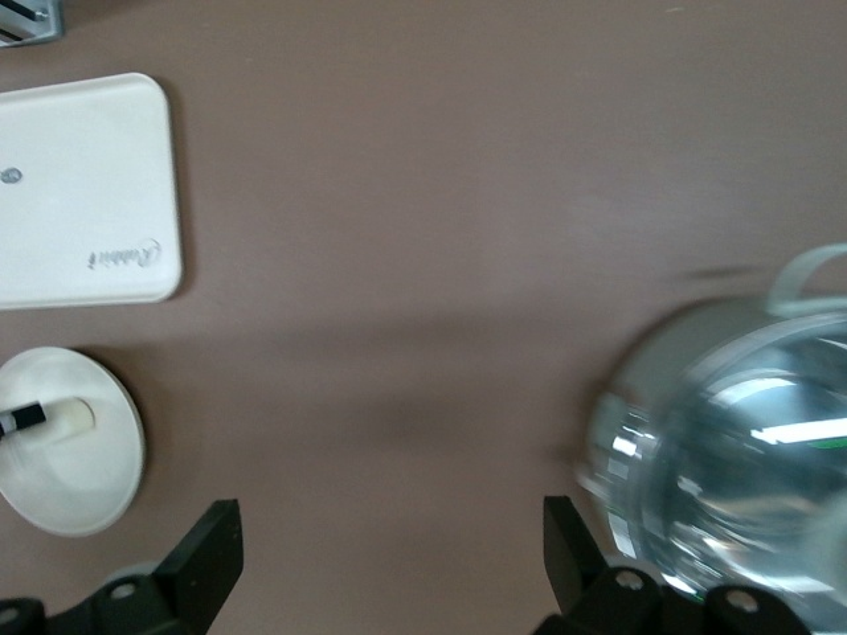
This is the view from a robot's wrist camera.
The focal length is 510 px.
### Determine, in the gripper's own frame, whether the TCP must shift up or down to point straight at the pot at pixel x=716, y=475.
down

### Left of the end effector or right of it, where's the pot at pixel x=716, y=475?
right

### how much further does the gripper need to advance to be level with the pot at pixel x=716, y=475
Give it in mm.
about 199 mm

